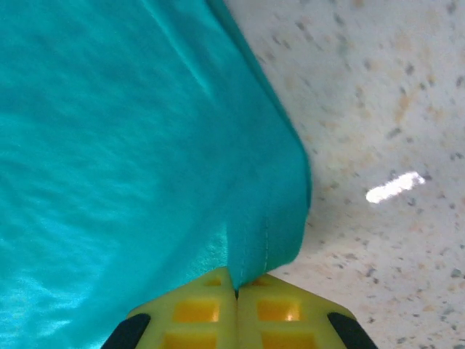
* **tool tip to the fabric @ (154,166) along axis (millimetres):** 28
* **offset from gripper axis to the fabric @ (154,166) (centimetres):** left 3.1, up 2.9
